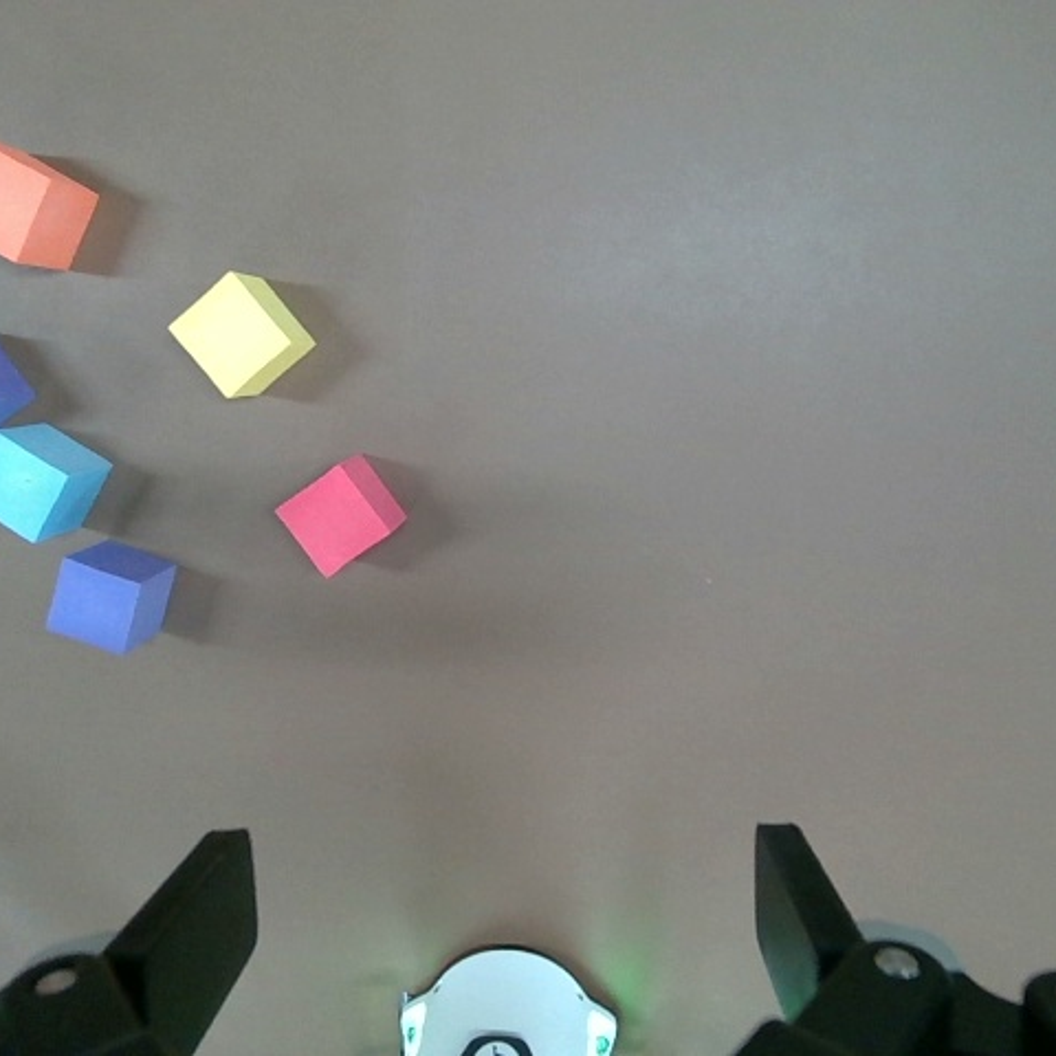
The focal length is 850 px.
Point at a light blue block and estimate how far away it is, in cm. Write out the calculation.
Pixel: (36, 482)
Opposite edges: (9, 529), (60, 434)
Apparent size = √((60 - 9)² + (529 - 434)²) = 108 px
Physical size ≈ 7.8 cm
Depth = focal length × physical size / apparent size = 850 × 7.8 / 108 = 61.4 cm
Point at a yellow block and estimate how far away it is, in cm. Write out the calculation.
Pixel: (236, 331)
Opposite edges: (203, 367), (280, 302)
Apparent size = √((280 - 203)² + (367 - 302)²) = 101 px
Physical size ≈ 7.0 cm
Depth = focal length × physical size / apparent size = 850 × 7.0 / 101 = 58.9 cm
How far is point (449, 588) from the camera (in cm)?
67.4
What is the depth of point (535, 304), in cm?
62.5
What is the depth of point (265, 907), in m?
0.742
